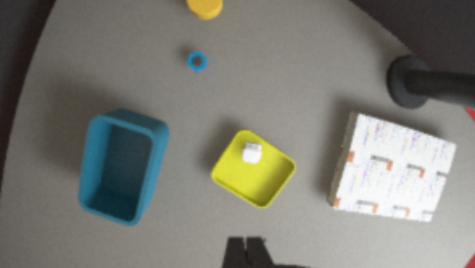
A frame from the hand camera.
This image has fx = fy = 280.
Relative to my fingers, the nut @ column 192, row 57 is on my left.
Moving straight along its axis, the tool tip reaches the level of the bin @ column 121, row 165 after 11.4 in.
